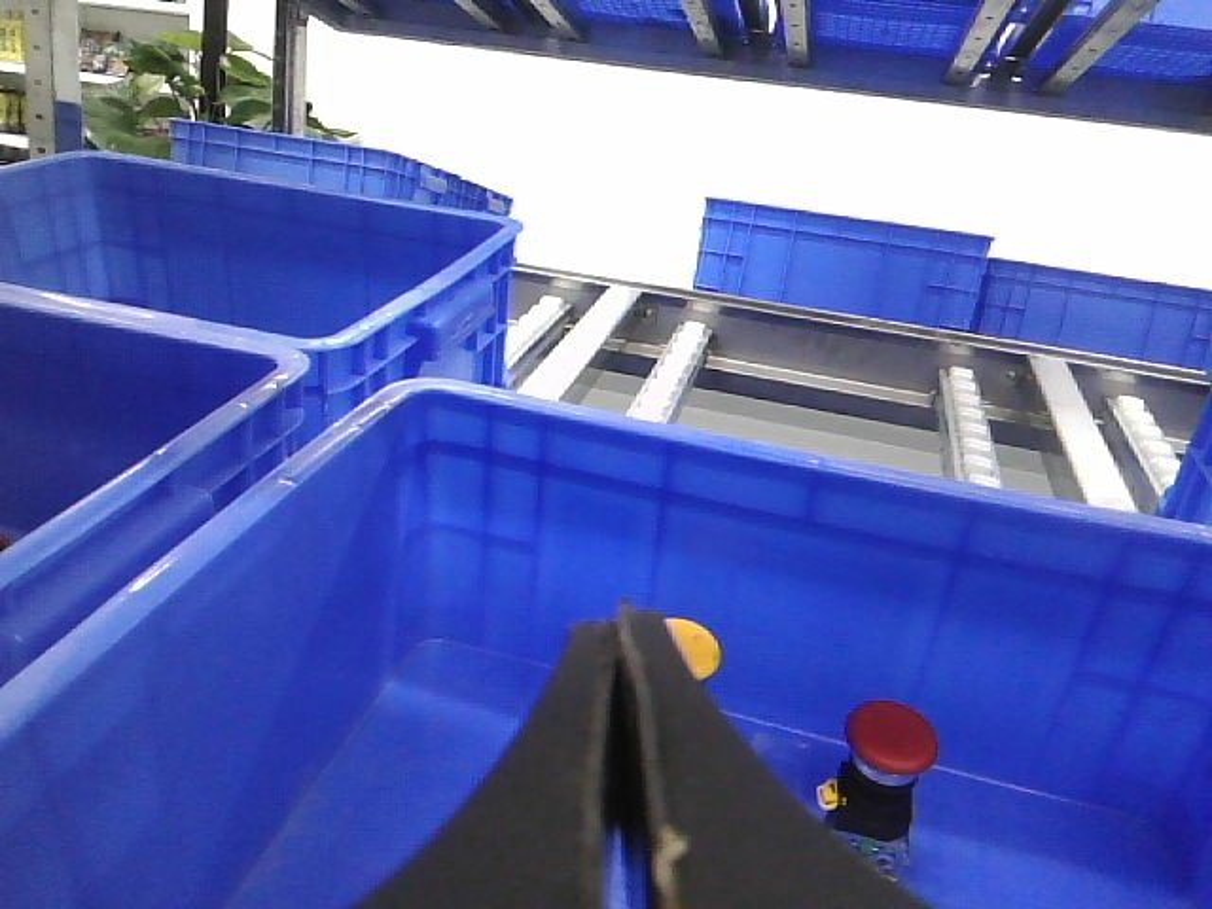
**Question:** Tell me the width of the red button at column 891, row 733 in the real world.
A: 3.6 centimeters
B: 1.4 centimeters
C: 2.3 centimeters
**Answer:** A

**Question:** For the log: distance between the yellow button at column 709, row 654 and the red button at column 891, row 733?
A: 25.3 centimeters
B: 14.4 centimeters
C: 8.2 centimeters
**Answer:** C

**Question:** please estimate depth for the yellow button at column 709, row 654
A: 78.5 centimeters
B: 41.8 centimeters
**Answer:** B

